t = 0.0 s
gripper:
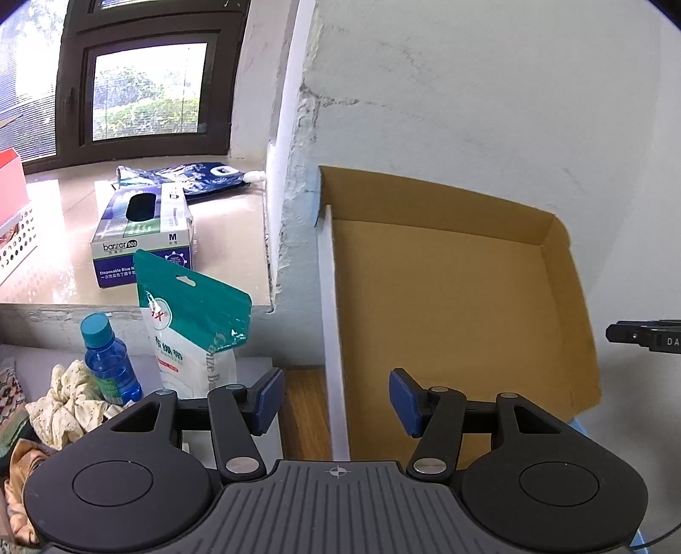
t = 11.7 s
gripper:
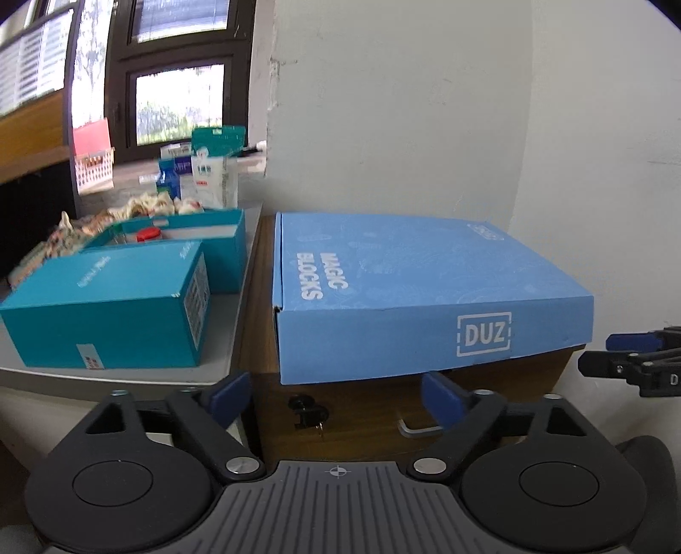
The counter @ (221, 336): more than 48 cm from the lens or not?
No.

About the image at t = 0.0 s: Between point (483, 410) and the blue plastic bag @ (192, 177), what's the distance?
Around 78.1 cm.

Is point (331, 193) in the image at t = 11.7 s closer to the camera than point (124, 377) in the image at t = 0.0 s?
No.

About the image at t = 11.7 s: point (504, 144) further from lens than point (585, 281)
Yes.

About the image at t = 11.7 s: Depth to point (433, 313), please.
Around 22.8 cm.

